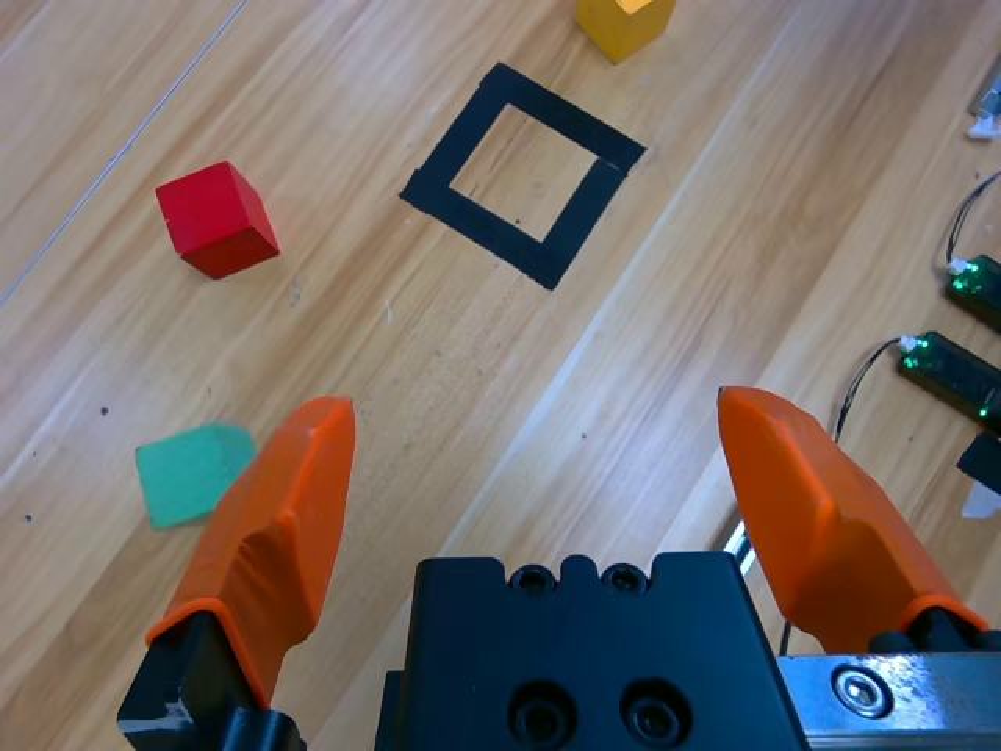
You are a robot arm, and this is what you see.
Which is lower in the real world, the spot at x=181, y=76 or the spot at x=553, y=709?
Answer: the spot at x=181, y=76
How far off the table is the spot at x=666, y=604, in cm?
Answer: 24.8 centimeters
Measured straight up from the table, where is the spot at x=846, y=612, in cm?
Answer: 22.8 centimeters
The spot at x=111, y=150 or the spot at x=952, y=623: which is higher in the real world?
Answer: the spot at x=952, y=623
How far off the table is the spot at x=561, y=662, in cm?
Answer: 25.5 centimeters
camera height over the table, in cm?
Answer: 32.5 centimeters
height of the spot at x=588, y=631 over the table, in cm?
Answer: 25.2 centimeters
